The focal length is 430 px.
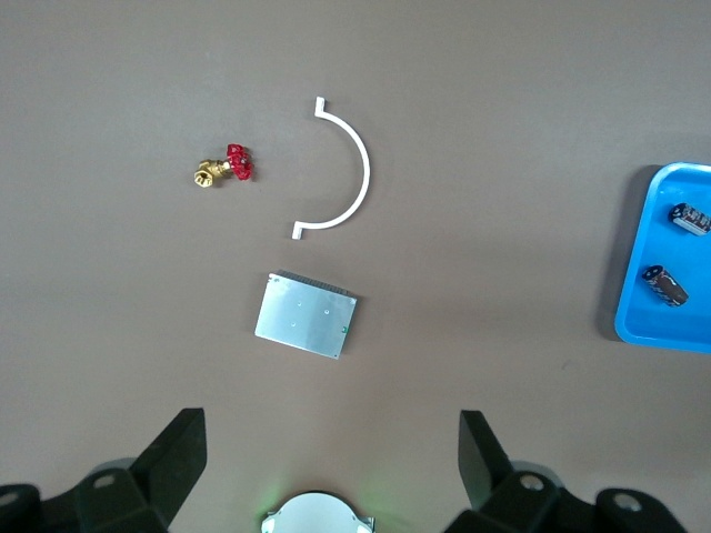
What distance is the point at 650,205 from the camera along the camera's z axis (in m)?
0.58

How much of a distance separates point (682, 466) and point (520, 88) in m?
0.67

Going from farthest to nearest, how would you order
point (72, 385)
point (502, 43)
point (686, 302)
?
point (72, 385), point (686, 302), point (502, 43)

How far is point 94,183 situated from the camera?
63.1cm

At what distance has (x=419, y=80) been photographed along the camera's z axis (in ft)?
1.93

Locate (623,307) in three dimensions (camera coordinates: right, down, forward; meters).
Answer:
(0.381, 0.051, 0.614)

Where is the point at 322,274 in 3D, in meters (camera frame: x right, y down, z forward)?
(-0.055, 0.005, 0.652)

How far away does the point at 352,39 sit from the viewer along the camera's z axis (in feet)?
1.90

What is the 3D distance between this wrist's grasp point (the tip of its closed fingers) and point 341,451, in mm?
600

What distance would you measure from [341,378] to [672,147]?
58.8cm

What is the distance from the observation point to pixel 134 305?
26.37 inches

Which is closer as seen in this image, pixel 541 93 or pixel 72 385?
pixel 541 93

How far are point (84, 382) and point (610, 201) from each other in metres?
0.86

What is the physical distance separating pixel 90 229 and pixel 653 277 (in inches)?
32.75

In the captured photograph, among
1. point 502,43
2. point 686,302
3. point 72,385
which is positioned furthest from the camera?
point 72,385

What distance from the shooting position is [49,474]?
0.74 m

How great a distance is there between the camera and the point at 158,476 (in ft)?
0.38

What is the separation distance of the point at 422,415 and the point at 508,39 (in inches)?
22.41

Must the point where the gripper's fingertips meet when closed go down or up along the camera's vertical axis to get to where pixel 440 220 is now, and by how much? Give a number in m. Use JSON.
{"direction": "up", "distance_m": 0.137}

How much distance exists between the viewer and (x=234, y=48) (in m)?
0.59

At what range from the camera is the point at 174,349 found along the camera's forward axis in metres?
0.68

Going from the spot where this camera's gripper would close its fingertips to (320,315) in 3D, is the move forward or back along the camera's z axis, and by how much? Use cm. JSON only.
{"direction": "forward", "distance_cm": 46.1}

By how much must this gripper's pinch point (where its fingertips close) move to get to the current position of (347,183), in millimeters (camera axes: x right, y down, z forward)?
(-7, -189, 458)

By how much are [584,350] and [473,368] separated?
0.17 m

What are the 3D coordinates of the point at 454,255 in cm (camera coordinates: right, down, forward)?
(14.2, -2.3, 64.1)

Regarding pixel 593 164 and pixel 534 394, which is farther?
pixel 534 394
